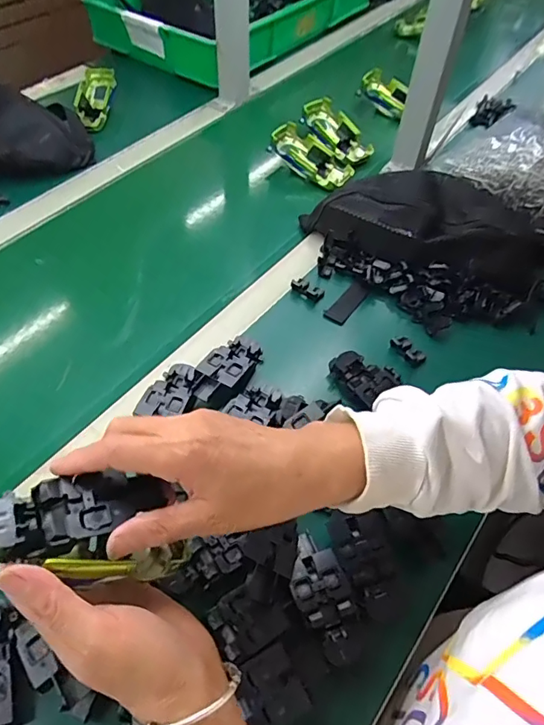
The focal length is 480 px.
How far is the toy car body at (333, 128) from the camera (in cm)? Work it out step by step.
Endpoints: (307, 103), (366, 161)
True size: about 13.4 cm
Size in pixels = sqrt((366 - 307)^2 + (161 - 103)^2) = 83 px
Distance = focal length * true size / size in pixels = 480 * 13.4 / 83 = 77.5 cm
